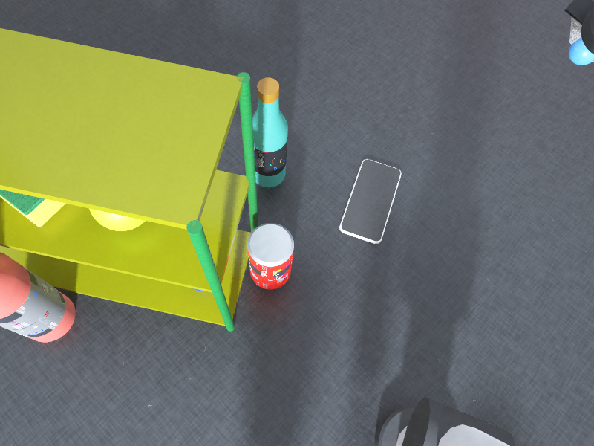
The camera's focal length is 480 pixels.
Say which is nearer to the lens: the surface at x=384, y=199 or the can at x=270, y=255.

the can at x=270, y=255

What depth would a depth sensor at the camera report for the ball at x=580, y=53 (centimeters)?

59.7 centimetres

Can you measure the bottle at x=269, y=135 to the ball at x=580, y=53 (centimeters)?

41.8 centimetres

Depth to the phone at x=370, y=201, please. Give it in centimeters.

83.0 centimetres

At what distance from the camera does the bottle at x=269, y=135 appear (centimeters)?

70.4 centimetres

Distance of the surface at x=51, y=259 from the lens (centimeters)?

75.7 centimetres

